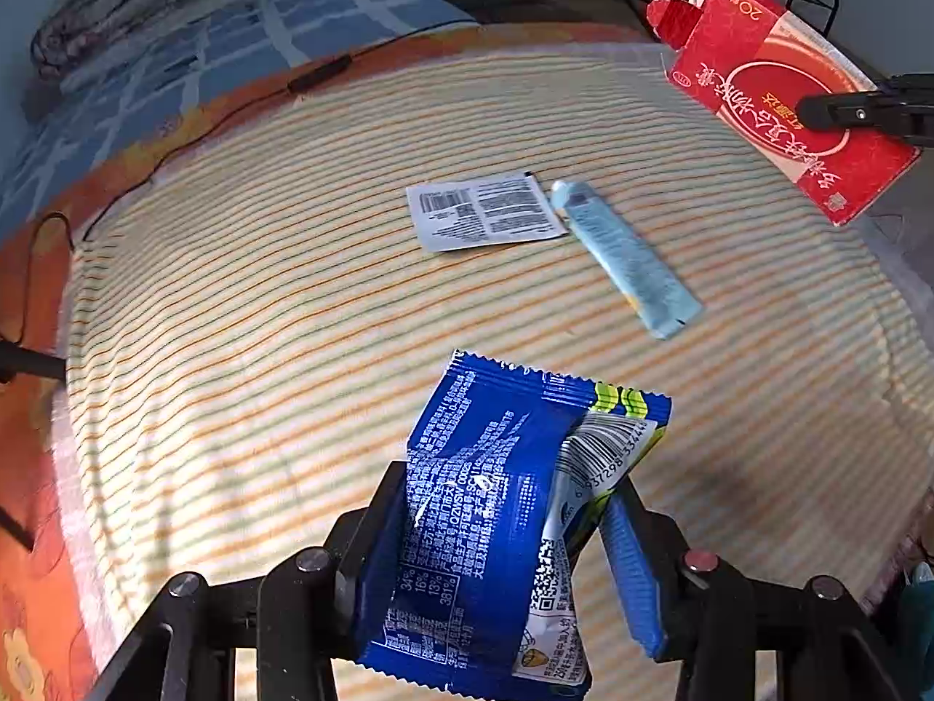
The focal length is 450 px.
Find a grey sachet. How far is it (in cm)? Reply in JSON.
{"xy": [483, 211], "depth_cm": 24.4}
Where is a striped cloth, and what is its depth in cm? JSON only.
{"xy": [283, 338], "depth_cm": 20.2}
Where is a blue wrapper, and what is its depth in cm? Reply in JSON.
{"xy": [501, 520], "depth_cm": 9.3}
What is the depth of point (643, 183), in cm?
27.1
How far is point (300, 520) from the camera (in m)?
0.165
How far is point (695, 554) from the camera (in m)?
0.076
